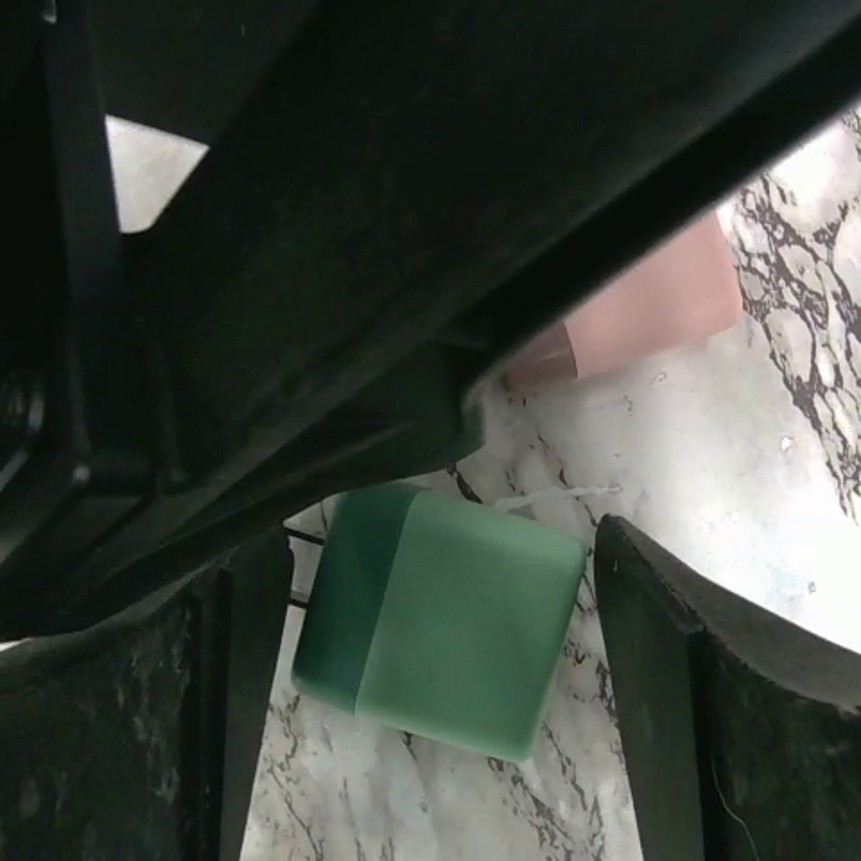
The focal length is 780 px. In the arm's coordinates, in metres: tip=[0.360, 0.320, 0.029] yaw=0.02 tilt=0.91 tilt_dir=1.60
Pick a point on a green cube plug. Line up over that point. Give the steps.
Green cube plug: pixel (440, 619)
Going straight down, the gripper lands at: (438, 533)
Error right in the image ≈ 0.001 m
Error up in the image ≈ -0.013 m
Image right, in the arm's axes = (cos(yaw), sin(yaw)) = (cos(0.02), sin(0.02)) = (1.000, 0.020)
Image up, in the arm's axes = (-sin(yaw), cos(yaw)) = (-0.020, 1.000)
Move = error right · image right + error up · image up = 0.001 · (1.000, 0.020) + (-0.013) · (-0.020, 1.000) = (0.001, -0.013) m
Goal = tip + move = (0.360, 0.320) + (0.001, -0.013) = (0.361, 0.307) m
Length of the move = √(0.001² + (-0.013)²) = 0.013 m
Lined up to begin with (within 0.02 m)? 0.013 < 0.02, so yes
